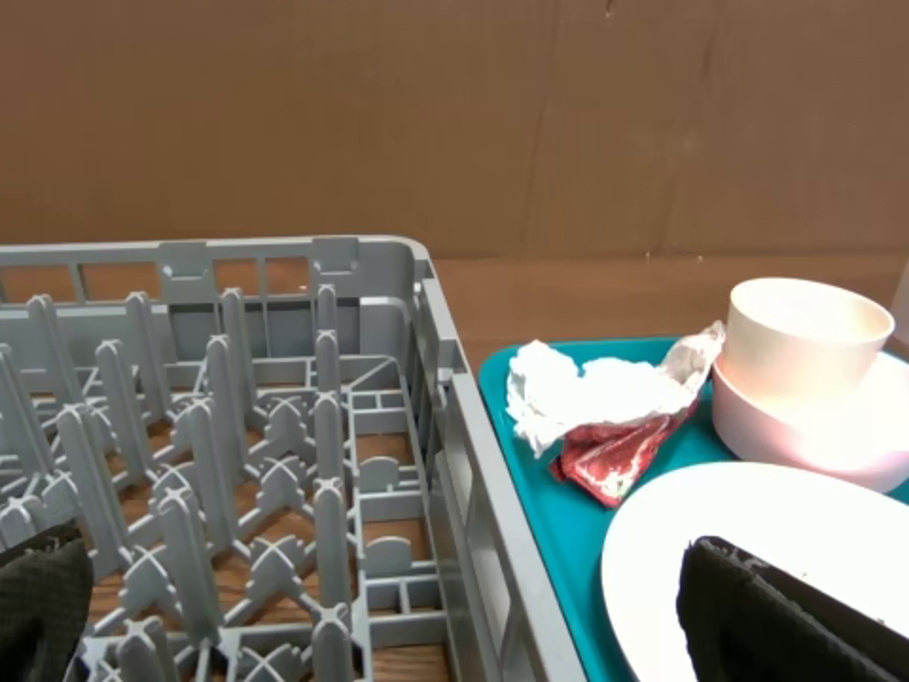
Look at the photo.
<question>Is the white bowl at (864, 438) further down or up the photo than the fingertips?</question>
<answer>Up.</answer>
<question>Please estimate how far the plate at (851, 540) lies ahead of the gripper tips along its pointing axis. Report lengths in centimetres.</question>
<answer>15.0 cm.</answer>
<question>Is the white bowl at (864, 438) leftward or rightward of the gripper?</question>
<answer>Right.</answer>
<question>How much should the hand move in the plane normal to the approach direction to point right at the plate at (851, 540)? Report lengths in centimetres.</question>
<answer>Right 22.2 cm; down 14.1 cm.</answer>
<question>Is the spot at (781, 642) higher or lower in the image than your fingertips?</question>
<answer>Lower.</answer>
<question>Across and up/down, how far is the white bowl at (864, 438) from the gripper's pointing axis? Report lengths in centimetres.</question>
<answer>Right 24.4 cm; down 10.9 cm.</answer>
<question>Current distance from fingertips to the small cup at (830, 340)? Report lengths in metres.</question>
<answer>0.302 m.</answer>
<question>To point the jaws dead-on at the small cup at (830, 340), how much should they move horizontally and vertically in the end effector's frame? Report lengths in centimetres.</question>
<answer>Right 21.8 cm; down 5.9 cm.</answer>
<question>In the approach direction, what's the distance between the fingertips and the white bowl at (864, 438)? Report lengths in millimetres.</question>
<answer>189 mm.</answer>
